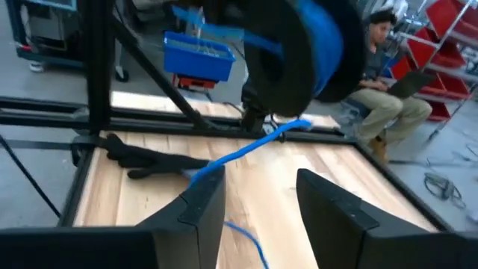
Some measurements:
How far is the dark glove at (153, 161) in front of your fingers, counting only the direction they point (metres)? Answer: 0.304 metres
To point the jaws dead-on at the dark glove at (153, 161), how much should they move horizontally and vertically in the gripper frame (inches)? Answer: Left 6.7 inches / down 5.8 inches
